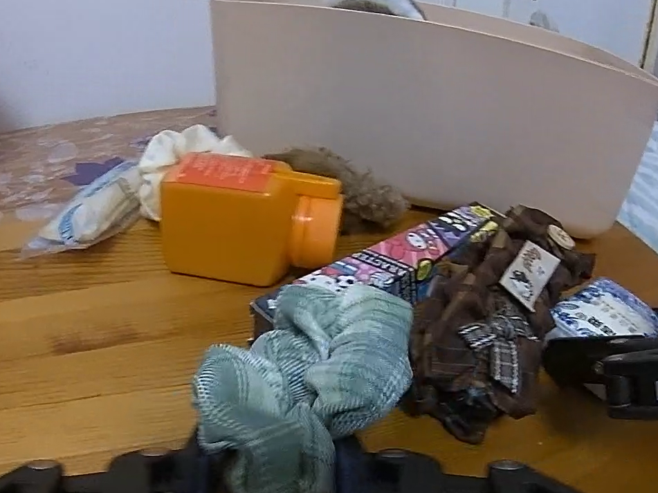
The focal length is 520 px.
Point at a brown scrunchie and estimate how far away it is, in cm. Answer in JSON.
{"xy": [492, 317], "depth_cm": 17.4}
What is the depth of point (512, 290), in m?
0.184
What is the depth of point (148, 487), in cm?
8.7
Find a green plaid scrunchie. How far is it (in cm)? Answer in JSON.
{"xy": [312, 366], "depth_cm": 13.2}
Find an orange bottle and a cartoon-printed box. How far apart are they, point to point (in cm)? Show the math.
Orange bottle: pixel (248, 220), depth ≈ 21.8 cm
Cartoon-printed box: pixel (387, 263), depth ≈ 22.0 cm
Offset across the image ≈ 6.2 cm
Depth offset = 22.0 − 21.8 = 0.2 cm
Total distance = √(offset across the image² + depth offset²) = √(6.2² + 0.2²) = 6.2 cm
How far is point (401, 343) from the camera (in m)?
0.137
